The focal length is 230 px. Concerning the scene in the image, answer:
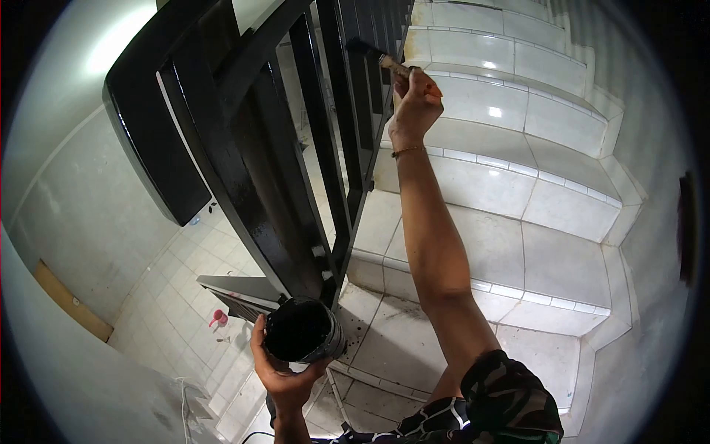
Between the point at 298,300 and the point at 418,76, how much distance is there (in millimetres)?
348

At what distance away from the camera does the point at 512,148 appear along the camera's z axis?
0.55m

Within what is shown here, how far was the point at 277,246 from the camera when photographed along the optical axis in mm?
410

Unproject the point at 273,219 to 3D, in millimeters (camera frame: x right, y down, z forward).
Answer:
(-132, -17, 398)

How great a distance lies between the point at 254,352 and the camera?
0.795 ft

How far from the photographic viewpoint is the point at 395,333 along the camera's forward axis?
2.055 feet

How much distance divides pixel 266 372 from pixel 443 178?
2.206 ft

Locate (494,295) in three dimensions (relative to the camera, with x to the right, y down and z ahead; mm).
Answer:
(385, 172, 483)

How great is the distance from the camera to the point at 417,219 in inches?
11.42

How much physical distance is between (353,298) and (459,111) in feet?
2.62

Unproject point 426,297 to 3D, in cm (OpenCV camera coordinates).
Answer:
(10.9, 9.4, 28.7)

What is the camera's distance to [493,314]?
0.55m

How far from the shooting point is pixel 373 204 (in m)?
0.77

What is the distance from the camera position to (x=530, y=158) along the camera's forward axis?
1.635ft

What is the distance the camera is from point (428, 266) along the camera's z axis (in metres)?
0.28
